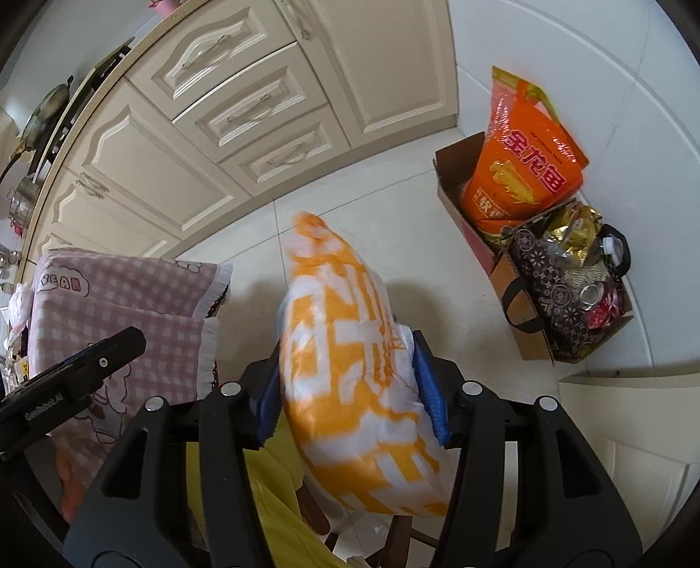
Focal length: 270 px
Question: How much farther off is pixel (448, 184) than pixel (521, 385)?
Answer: approximately 15.7 cm

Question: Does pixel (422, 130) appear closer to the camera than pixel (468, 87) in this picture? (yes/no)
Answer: no

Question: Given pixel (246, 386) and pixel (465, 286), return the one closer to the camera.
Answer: pixel (246, 386)

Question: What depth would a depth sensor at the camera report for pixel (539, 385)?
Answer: approximately 55.5 cm

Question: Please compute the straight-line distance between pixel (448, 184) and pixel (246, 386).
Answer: approximately 78.0 cm

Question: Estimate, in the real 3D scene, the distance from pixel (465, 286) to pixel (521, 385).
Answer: approximately 32.6 cm

